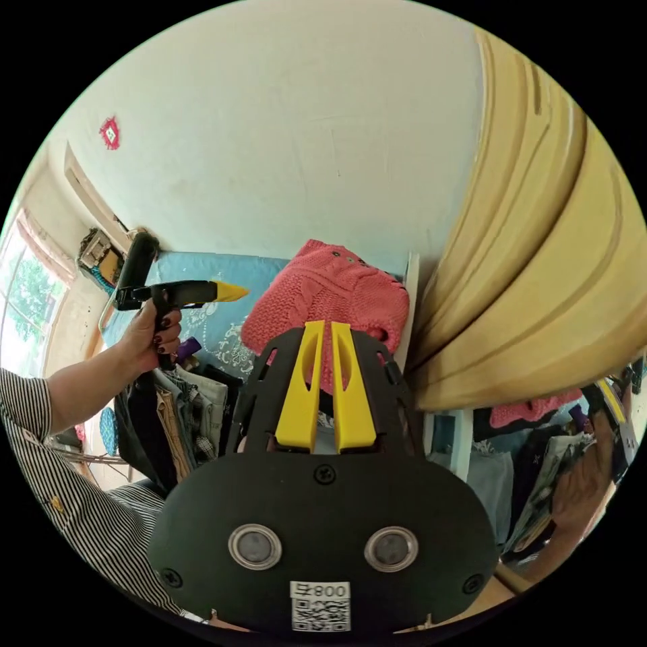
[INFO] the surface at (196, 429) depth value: 354 millimetres
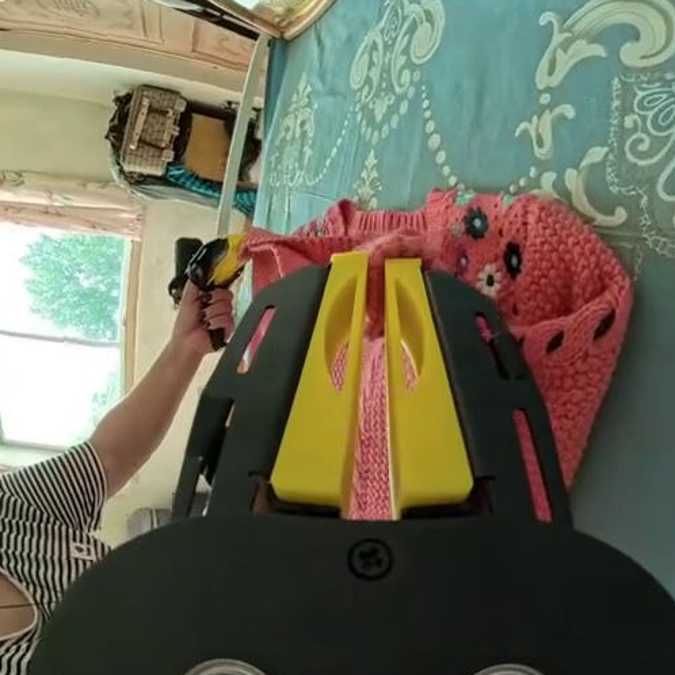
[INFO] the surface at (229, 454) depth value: 70 millimetres
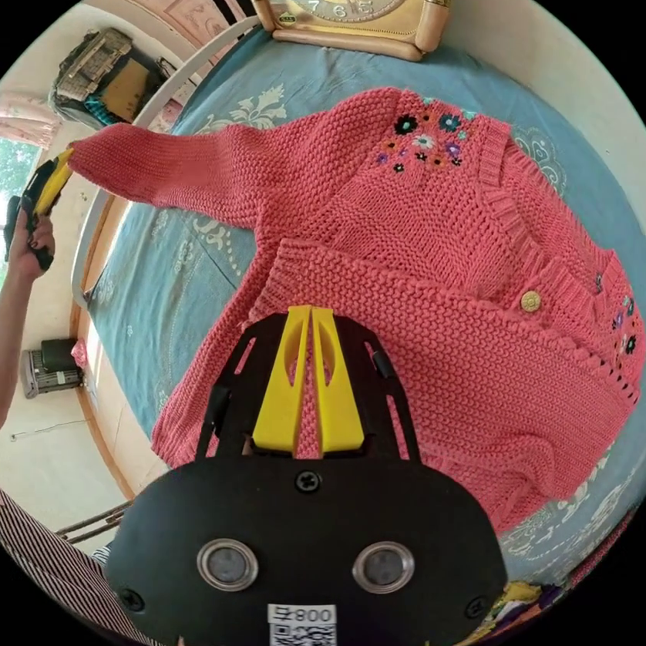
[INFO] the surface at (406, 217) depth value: 159 millimetres
